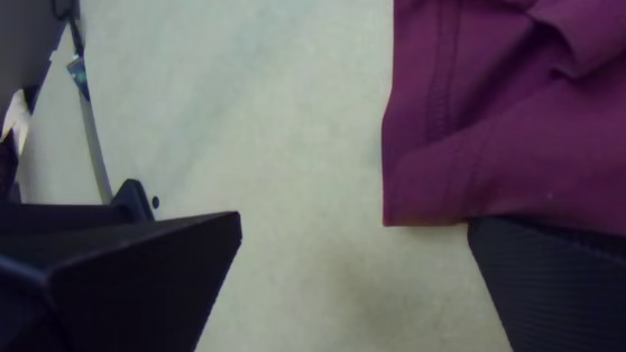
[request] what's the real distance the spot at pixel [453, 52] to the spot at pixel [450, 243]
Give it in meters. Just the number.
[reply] 0.056
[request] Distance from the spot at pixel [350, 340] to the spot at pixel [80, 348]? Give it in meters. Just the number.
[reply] 0.095
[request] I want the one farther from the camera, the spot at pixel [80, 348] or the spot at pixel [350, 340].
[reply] spot at pixel [350, 340]
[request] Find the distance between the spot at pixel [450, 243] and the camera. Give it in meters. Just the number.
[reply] 0.108
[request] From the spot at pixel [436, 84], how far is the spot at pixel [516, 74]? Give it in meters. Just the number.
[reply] 0.022
